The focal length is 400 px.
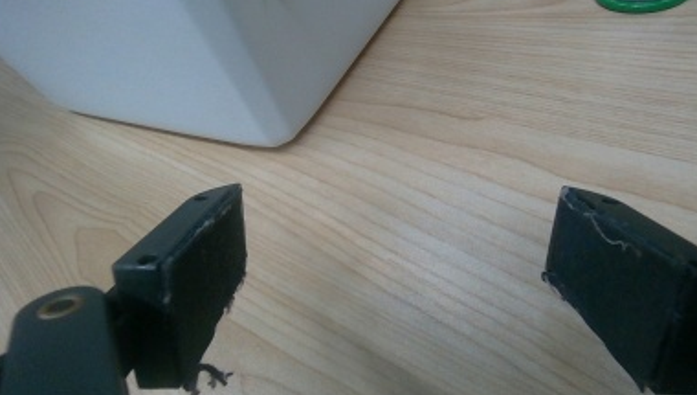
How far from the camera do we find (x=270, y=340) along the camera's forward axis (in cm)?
13.1

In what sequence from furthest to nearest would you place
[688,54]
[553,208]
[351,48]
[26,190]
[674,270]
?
[26,190] → [351,48] → [688,54] → [553,208] → [674,270]

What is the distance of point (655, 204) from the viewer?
0.121m

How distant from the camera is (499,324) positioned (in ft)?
0.372

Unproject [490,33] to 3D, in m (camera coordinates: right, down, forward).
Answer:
(0.072, -0.083, 0.199)

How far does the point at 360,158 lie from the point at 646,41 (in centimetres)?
13.2

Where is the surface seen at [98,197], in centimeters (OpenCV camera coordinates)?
(-13.1, 0.0, 21.0)

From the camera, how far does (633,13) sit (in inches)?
6.99

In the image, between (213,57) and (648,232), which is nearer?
(648,232)

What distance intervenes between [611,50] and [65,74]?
10.79 inches

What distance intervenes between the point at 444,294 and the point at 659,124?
100 mm

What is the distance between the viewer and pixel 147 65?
0.554 ft

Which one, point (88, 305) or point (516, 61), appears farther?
point (516, 61)

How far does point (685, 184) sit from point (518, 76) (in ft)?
0.258

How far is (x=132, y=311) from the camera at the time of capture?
66 mm

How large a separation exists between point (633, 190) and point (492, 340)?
0.068m

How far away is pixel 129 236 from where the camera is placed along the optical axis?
0.183m

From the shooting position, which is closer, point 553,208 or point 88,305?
point 88,305

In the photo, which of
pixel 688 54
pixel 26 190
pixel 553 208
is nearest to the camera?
pixel 553 208

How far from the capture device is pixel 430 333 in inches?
4.62

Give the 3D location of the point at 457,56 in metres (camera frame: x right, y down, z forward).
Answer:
(0.054, -0.070, 0.196)

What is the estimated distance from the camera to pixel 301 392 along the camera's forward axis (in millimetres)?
118

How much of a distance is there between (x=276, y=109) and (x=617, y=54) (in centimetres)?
14.7
